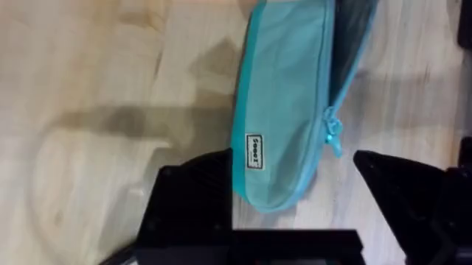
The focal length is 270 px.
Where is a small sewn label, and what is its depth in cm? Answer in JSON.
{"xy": [254, 147], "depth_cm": 25.2}
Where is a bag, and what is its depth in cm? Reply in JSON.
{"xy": [292, 88], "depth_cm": 22.6}
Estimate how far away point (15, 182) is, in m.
0.243
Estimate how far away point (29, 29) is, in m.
0.246
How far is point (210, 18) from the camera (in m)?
0.289
